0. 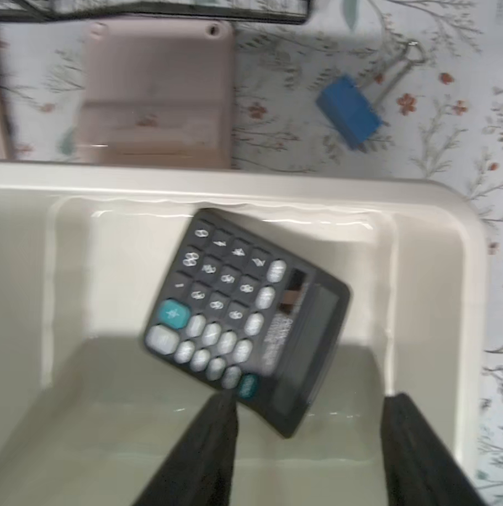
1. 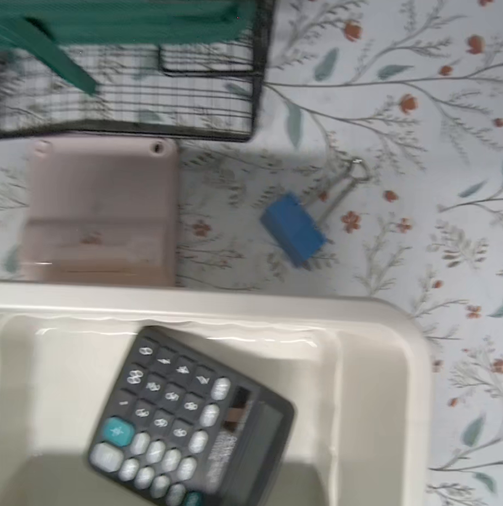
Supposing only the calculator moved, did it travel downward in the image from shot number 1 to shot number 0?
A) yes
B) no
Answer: B)
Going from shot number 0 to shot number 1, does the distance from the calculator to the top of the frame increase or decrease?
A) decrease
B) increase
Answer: B)
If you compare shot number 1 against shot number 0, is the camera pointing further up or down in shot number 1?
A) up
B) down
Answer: A)
